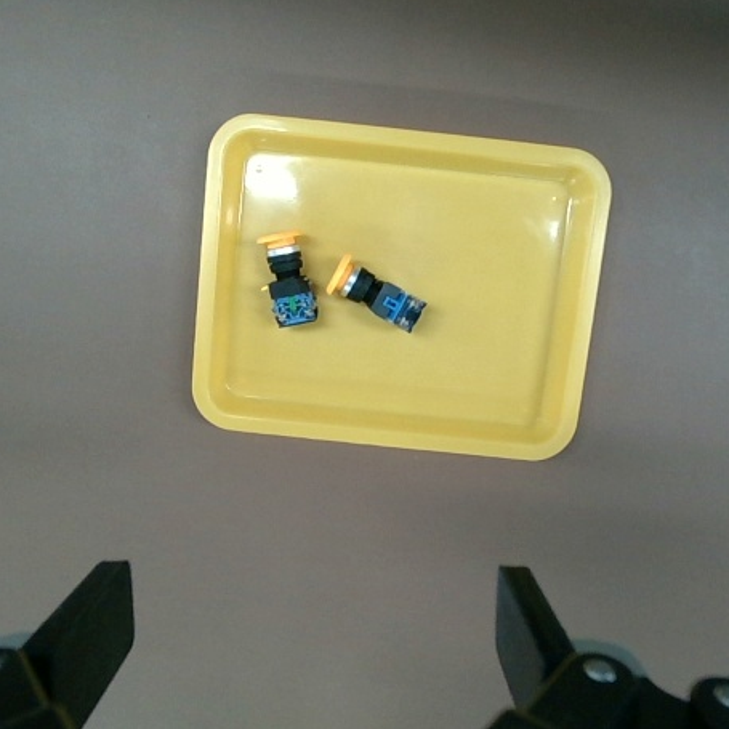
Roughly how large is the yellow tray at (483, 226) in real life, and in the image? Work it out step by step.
Actual size ≈ 34.0 cm
Opposite edges: (200, 268), (593, 307)
Apparent size = sqrt((593 - 200)^2 + (307 - 268)^2) = 395 px
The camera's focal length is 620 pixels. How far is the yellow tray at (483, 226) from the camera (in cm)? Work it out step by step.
Distance = focal length * actual size / apparent size = 620 * 34.0 / 395 = 53.4 cm
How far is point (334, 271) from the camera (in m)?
0.55
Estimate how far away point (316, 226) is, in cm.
54.5
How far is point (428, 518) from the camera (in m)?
0.57
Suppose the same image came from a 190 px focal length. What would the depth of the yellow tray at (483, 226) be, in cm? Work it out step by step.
Distance = focal length * actual size / apparent size = 190 * 34.0 / 395 = 16.4 cm
